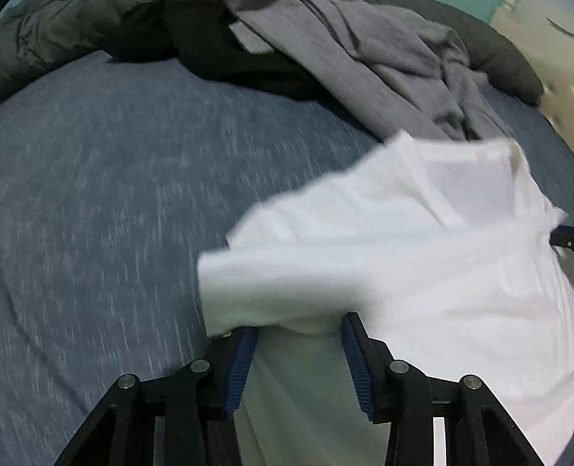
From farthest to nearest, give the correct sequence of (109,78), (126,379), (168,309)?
(109,78) > (168,309) > (126,379)

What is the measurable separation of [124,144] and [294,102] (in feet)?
0.507

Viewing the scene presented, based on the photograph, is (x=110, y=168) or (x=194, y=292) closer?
(x=194, y=292)

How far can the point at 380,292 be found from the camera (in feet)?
0.381

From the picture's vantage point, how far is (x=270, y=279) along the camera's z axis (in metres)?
0.108

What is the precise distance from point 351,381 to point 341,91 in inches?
8.61

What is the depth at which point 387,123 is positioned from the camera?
196 mm

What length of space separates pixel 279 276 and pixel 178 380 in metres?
0.060

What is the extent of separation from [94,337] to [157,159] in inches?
4.88

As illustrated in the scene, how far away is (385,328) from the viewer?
4.77 inches

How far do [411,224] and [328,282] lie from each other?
73 mm

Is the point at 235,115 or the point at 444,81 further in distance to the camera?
the point at 444,81

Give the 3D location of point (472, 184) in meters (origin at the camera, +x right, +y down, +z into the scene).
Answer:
(0.169, -0.047, 0.184)

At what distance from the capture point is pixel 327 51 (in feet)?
0.622

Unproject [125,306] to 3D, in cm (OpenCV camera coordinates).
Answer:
(-8.5, 3.7, 10.9)

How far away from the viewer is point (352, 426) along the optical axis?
92mm

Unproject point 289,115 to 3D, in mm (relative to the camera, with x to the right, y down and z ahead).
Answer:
(1, -102, 204)

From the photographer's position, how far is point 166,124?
17.8 cm

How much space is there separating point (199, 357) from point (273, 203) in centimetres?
9.3

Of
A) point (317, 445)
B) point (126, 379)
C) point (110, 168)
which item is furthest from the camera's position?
point (110, 168)

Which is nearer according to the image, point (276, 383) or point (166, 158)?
point (276, 383)

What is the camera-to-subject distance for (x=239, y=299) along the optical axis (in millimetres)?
105

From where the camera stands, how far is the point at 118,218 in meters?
0.133
